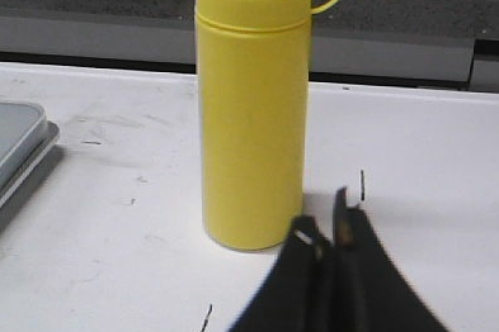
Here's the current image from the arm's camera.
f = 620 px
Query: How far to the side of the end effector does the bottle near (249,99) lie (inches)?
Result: 1.6 inches to the left
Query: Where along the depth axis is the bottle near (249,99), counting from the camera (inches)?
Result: Around 13.0 inches
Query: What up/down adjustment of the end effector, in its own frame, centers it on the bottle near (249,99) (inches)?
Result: 1.9 inches down
